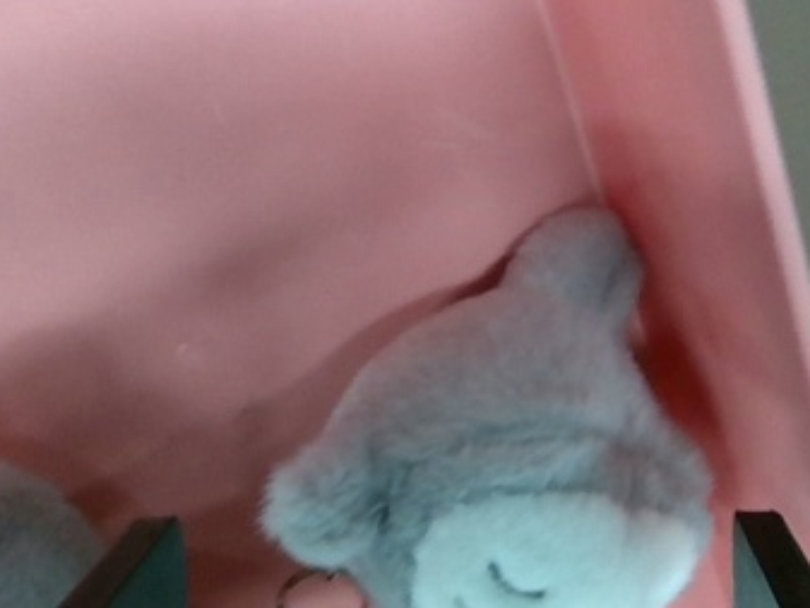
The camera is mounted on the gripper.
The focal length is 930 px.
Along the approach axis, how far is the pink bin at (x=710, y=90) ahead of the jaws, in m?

Estimated 0.012 m.

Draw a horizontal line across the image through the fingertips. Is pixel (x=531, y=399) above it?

Yes.

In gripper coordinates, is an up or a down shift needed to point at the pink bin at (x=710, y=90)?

You'd move up.

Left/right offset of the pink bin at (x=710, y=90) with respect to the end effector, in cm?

Should be 4.5 cm to the right.

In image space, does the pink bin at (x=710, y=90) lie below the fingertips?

No.

